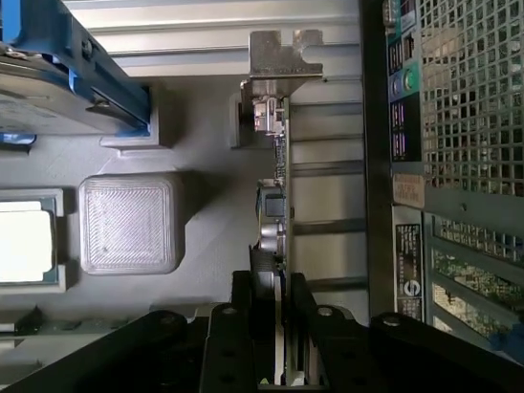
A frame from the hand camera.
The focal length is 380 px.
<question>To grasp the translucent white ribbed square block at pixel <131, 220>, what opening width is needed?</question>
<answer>Best guess: 2.9 cm.</answer>
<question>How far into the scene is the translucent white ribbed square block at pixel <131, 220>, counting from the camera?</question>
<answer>About 10.6 cm from the camera.</answer>
